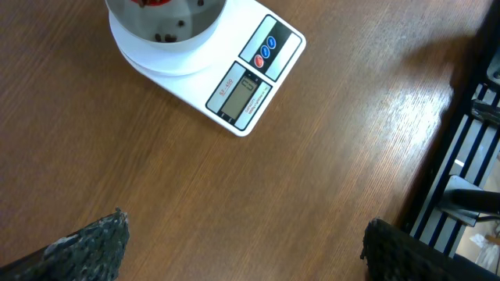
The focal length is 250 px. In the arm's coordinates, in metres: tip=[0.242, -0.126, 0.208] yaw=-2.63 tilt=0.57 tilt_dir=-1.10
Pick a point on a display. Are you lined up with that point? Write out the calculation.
Display: at (244, 87)
Where the gripper would land: (244, 188)
Gap right in the picture: about -0.003 m
Gap up in the picture: about 0.122 m
Picture right, in the arm's axes = (cos(yaw), sin(yaw)) = (cos(-2.63), sin(-2.63)) = (-0.872, -0.490)
Picture up, in the arm's axes = (-sin(yaw), cos(yaw)) = (0.490, -0.872)
Move = gap right * picture right + gap up * picture up = -0.003 * (-0.872, -0.490) + 0.122 * (0.490, -0.872) = (0.062, -0.105) m
Target = tip + move = (0.242, -0.126) + (0.062, -0.105) = (0.304, -0.231) m
Distance to move = sqrt(0.062^2 + (-0.105)^2) = 0.122 m
Lined up (within 0.02 m)? 0.122 >= 0.02, so no
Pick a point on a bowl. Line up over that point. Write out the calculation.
Bowl: at (168, 48)
Where the gripper would land: (244, 188)
Gap right in the picture: about -0.078 m
Gap up in the picture: about 0.143 m
Picture right, in the arm's axes = (cos(yaw), sin(yaw)) = (cos(-2.63), sin(-2.63)) = (-0.872, -0.490)
Picture up, in the arm's axes = (-sin(yaw), cos(yaw)) = (0.490, -0.872)
Move = gap right * picture right + gap up * picture up = -0.078 * (-0.872, -0.490) + 0.143 * (0.490, -0.872) = (0.138, -0.086) m
Target = tip + move = (0.242, -0.126) + (0.138, -0.086) = (0.380, -0.212) m
Distance to move = sqrt(0.138^2 + (-0.086)^2) = 0.163 m
Lined up before moving (within 0.02 m)? 0.163 >= 0.02, so no
